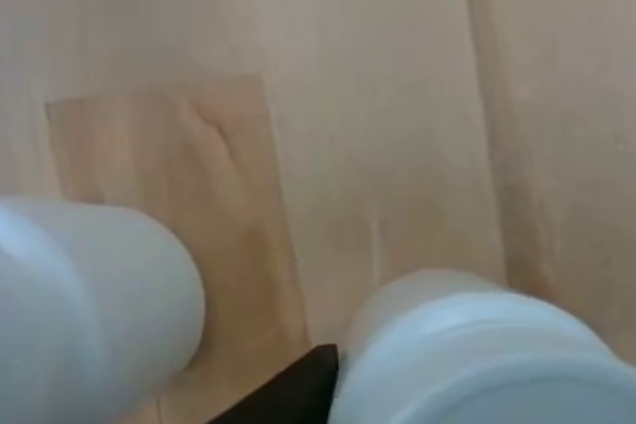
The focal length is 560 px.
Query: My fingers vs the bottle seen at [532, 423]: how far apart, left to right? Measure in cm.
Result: 0.3 cm right
